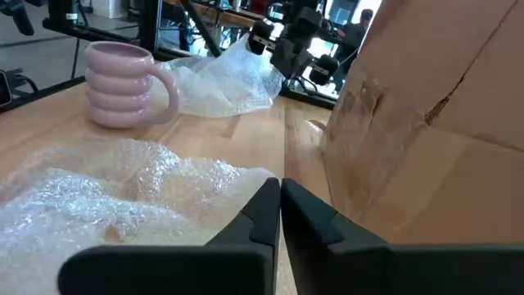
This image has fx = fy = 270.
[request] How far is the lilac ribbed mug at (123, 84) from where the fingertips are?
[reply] About 32.1 cm from the lilac ribbed mug at (123, 84).
